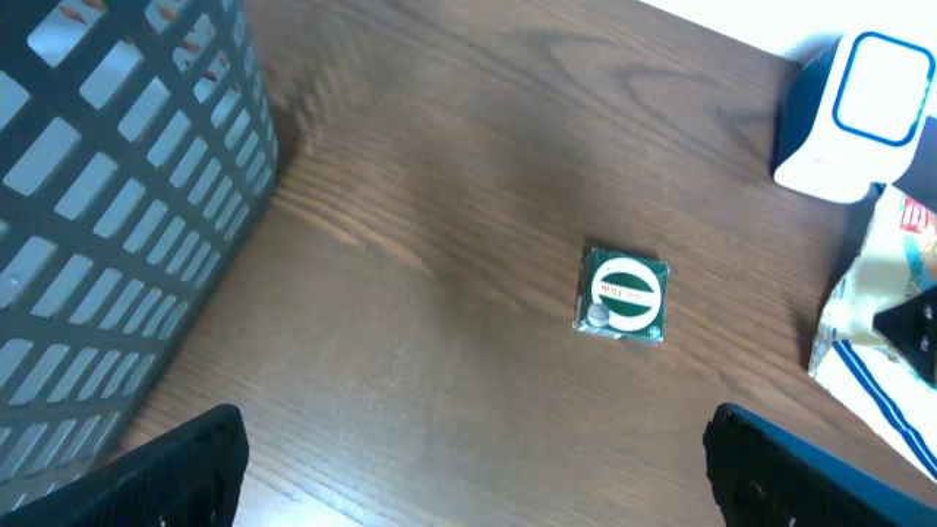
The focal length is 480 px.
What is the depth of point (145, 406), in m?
0.33
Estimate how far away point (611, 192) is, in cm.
41.8
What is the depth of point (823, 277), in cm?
41.8
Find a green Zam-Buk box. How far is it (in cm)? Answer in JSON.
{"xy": [622, 280], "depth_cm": 36.6}
